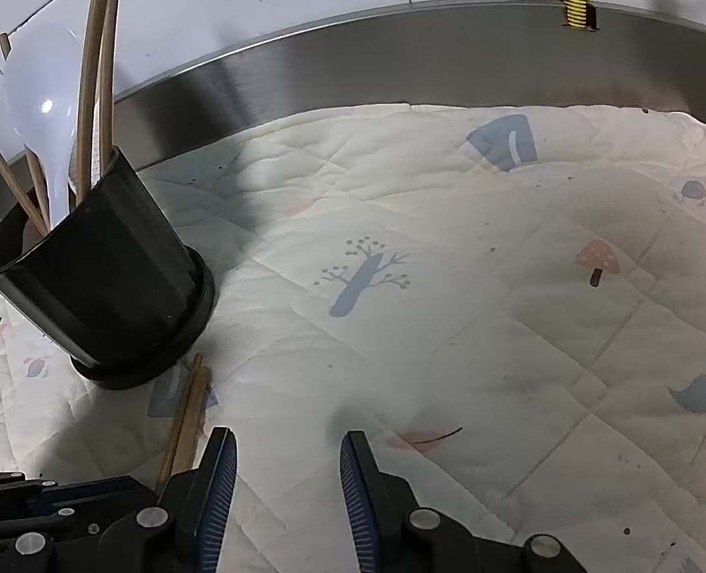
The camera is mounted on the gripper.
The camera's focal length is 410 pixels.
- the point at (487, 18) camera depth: 9 in
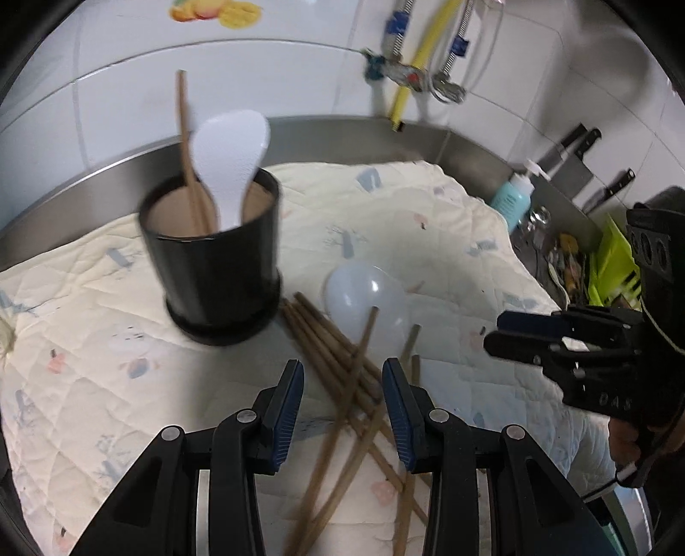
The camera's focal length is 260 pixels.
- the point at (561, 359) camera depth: 4 in
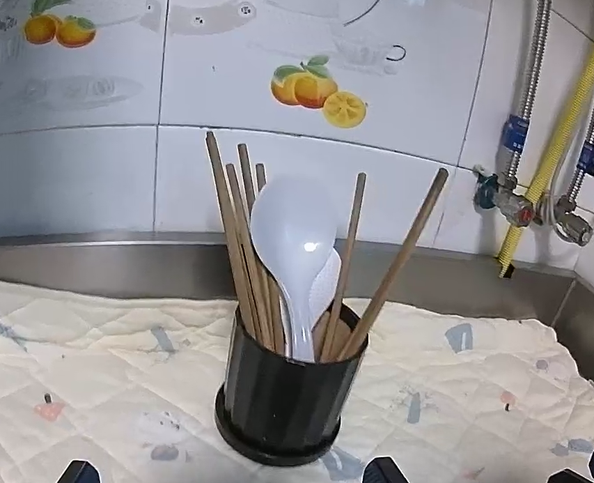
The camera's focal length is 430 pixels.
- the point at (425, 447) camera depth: 14 in
